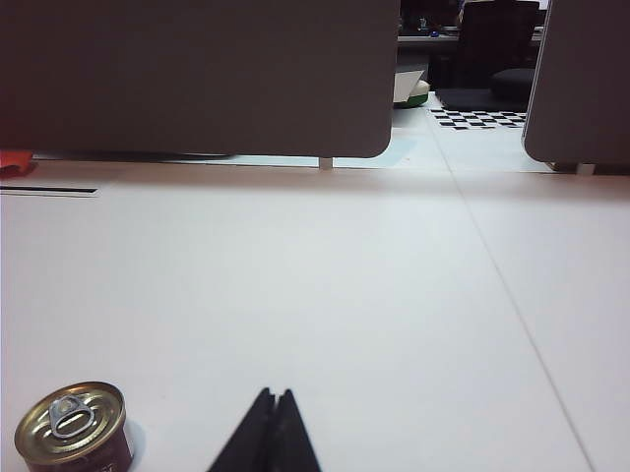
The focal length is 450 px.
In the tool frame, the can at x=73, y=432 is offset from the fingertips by twelve centimetres to the left, thirteen centimetres down and eight centimetres forward.
